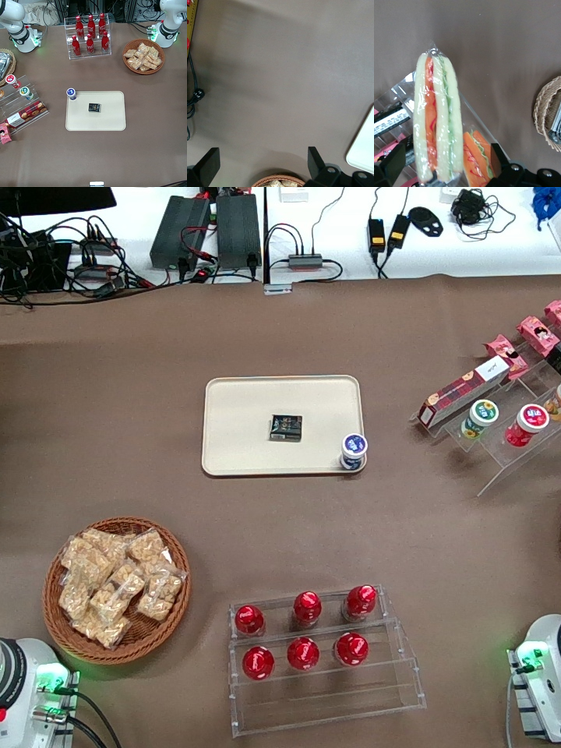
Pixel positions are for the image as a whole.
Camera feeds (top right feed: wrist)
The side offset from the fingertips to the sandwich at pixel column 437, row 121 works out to 0.013 m to the left.
